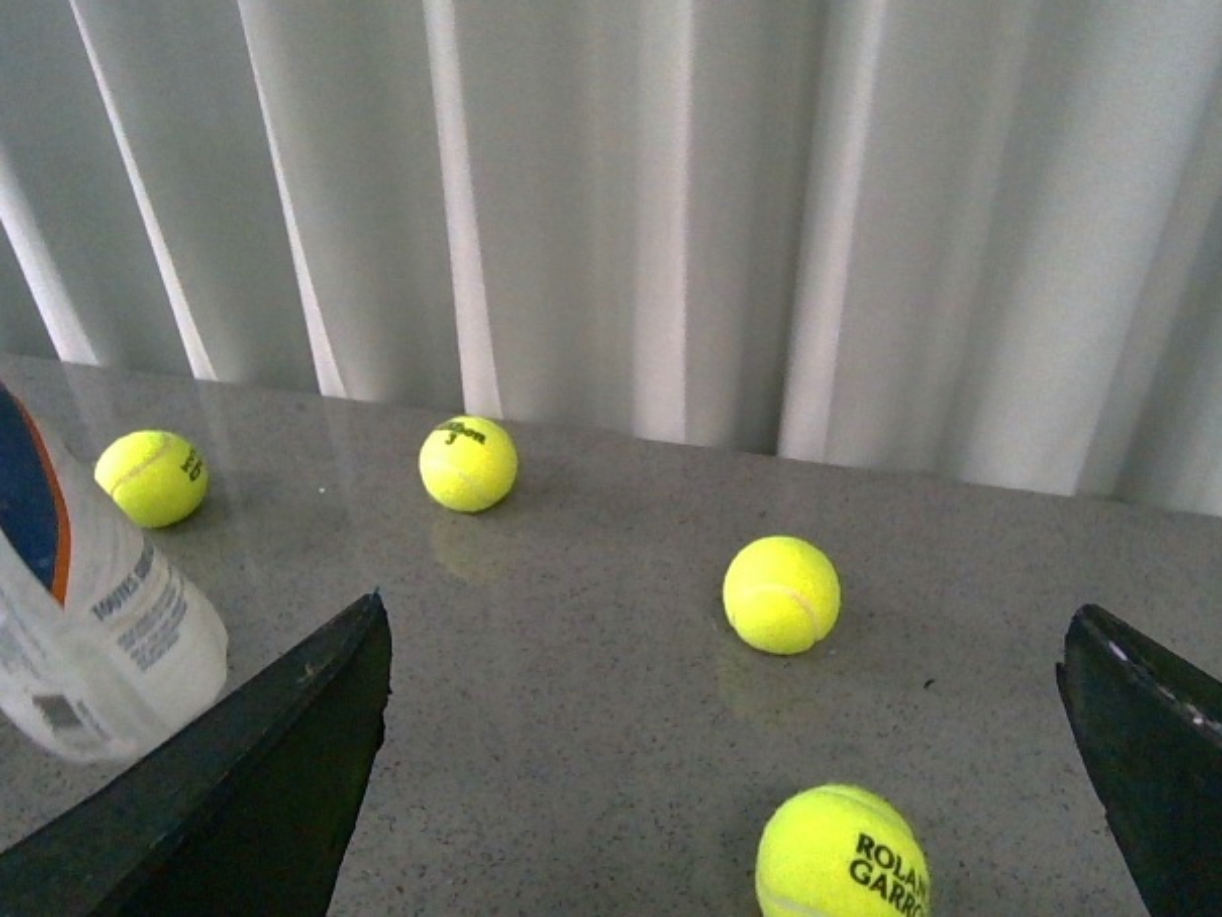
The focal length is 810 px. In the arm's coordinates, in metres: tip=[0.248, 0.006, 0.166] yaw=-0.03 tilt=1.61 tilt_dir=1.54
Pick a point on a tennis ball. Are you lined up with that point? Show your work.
Tennis ball: at (841, 855)
Where the gripper would land if it went straight down: below the image
Gap right in the image ≈ 0.061 m
Gap up in the image ≈ 0.114 m
Image right, in the arm's axes = (cos(yaw), sin(yaw)) = (cos(-0.03), sin(-0.03)) = (1.000, -0.030)
Image up, in the arm's axes = (-sin(yaw), cos(yaw)) = (0.030, 1.000)
Move = gap right × image right + gap up × image up = 0.061 × (1.000, -0.030) + 0.114 × (0.030, 1.000) = (0.064, 0.112) m
Target = tip + move = (0.248, 0.006) + (0.064, 0.112) = (0.312, 0.118) m
Distance to move = √(0.064² + 0.112²) = 0.129 m
Lined up (within 0.02 m)? 0.129 ≥ 0.02, so no
